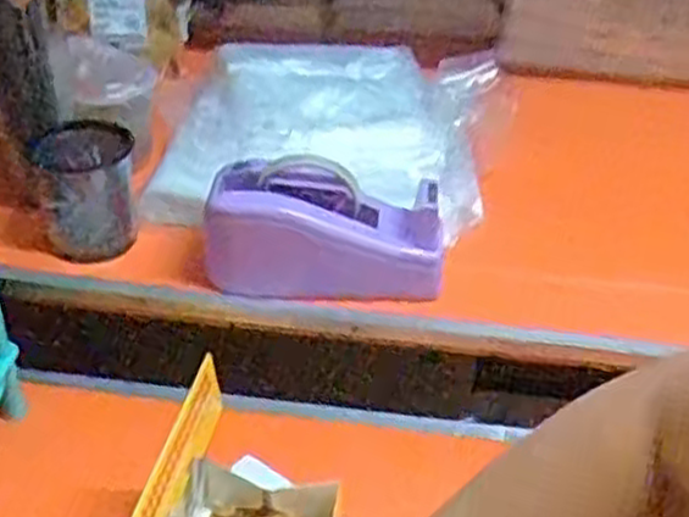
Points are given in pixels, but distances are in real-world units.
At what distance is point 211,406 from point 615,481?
303mm

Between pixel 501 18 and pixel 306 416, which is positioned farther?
pixel 501 18

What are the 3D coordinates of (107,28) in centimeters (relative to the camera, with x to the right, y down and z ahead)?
(-25.5, -24.8, 101.0)

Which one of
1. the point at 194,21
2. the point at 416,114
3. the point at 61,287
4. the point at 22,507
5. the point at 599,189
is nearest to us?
the point at 22,507

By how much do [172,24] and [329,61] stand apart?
18.3 cm

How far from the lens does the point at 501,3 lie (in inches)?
42.34

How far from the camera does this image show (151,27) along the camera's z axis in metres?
1.047

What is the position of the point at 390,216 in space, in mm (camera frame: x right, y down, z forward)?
(39, -35, 790)

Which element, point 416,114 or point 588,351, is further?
point 416,114

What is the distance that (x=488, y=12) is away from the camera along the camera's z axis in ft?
3.584

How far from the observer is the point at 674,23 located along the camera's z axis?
3.614ft

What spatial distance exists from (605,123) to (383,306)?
0.494 meters

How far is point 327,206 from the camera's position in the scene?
0.772 m

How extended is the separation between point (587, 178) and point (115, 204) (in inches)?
25.27

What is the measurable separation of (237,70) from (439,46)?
0.996 feet

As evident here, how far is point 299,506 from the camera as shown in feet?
2.215

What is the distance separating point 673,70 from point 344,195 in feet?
2.139

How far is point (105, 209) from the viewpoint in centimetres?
80.4

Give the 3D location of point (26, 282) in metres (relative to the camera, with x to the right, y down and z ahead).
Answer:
(-0.271, 0.020, 0.793)

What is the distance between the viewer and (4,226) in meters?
0.801

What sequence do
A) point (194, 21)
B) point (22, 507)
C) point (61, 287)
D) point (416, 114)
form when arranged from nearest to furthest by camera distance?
1. point (22, 507)
2. point (61, 287)
3. point (416, 114)
4. point (194, 21)

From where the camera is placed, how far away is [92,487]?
2.415ft

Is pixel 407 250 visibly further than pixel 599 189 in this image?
No
